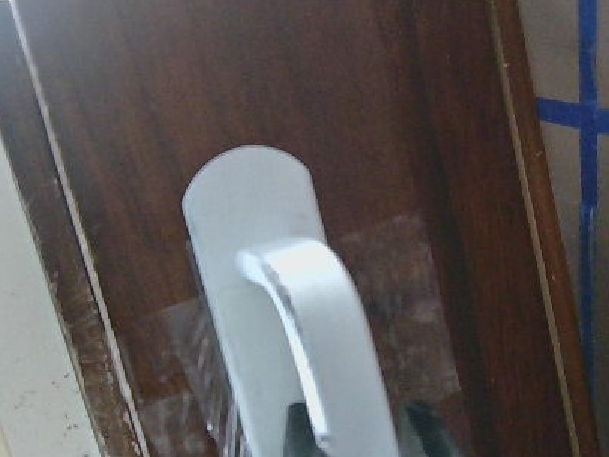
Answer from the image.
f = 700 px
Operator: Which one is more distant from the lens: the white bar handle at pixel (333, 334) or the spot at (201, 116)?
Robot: The spot at (201, 116) is deeper.
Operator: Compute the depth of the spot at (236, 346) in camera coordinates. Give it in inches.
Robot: Close to 6.3 in.
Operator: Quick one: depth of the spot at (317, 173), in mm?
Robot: The camera is 168 mm from the spot at (317, 173).
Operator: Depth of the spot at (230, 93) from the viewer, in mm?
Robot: About 162 mm from the camera.
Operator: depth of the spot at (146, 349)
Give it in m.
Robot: That's 0.165 m.
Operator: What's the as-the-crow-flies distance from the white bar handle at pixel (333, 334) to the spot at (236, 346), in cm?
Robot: Looks like 3.6 cm.
